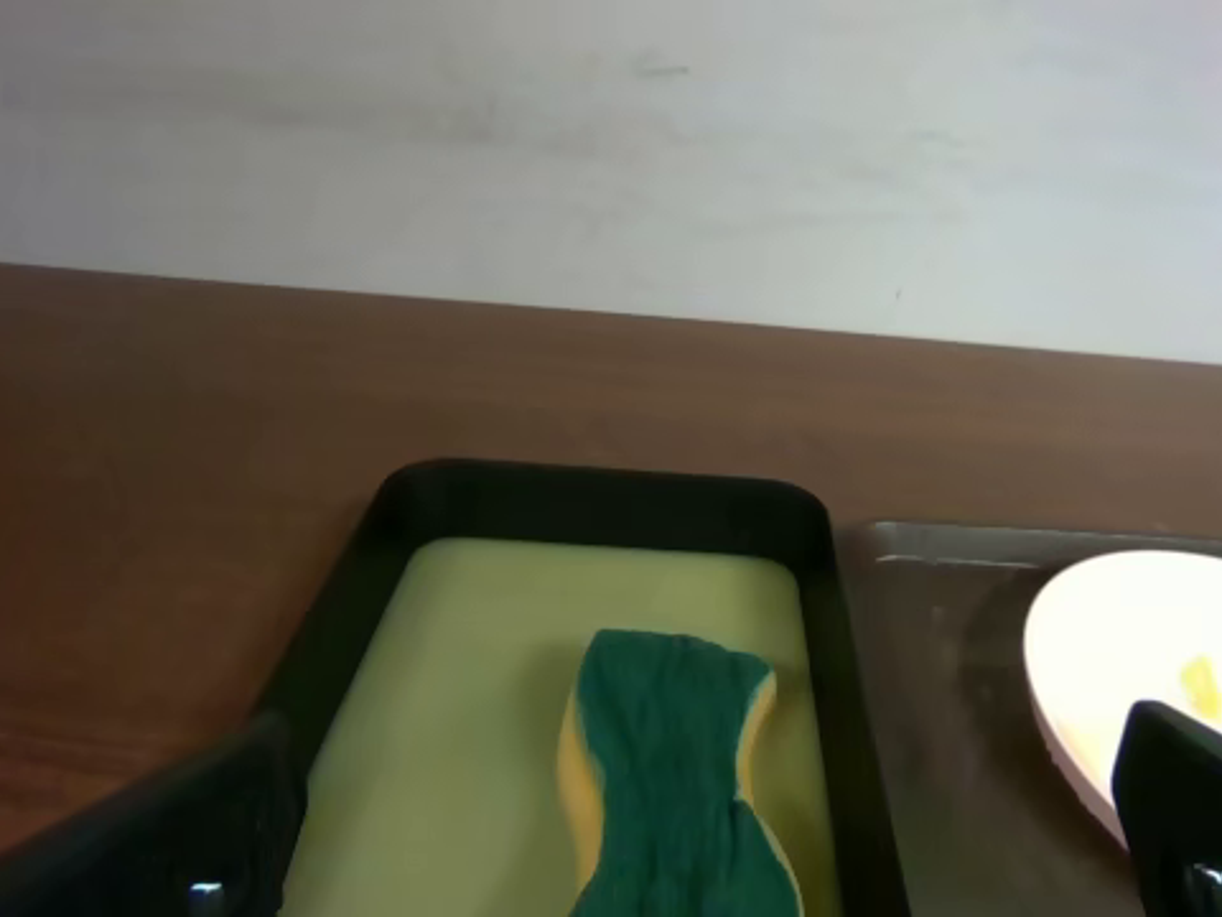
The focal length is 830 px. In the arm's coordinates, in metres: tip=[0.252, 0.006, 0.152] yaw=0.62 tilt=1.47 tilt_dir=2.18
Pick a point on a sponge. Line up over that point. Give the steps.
Sponge: pixel (681, 857)
Where the gripper would land: below the image
Error right in the image ≈ 0.003 m
Error up in the image ≈ 0.070 m
Image right, in the arm's axes = (cos(yaw), sin(yaw)) = (cos(0.62), sin(0.62)) = (0.814, 0.581)
Image up, in the arm's axes = (-sin(yaw), cos(yaw)) = (-0.581, 0.814)
Move = error right × image right + error up × image up = 0.003 × (0.814, 0.581) + 0.070 × (-0.581, 0.814) = (-0.038, 0.059) m
New position = tip + move = (0.252, 0.006) + (-0.038, 0.059) = (0.214, 0.065) m
Length of the move = √((-0.038)² + 0.059²) = 0.070 m
Lined up before moving (within 0.02 m)? 0.070 ≥ 0.02, so no
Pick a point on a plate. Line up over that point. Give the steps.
Plate: pixel (1190, 632)
Where the gripper would land: below the image
Error right in the image ≈ 0.227 m
Error up in the image ≈ 0.208 m
Image right, in the arm's axes = (cos(yaw), sin(yaw)) = (cos(0.62), sin(0.62)) = (0.814, 0.581)
Image up, in the arm's axes = (-sin(yaw), cos(yaw)) = (-0.581, 0.814)
Move = error right × image right + error up × image up = 0.227 × (0.814, 0.581) + 0.208 × (-0.581, 0.814) = (0.064, 0.301) m
New position = tip + move = (0.252, 0.006) + (0.064, 0.301) = (0.316, 0.307) m
Length of the move = √(0.064² + 0.301²) = 0.308 m
Lined up before moving (within 0.02 m)? 0.308 ≥ 0.02, so no
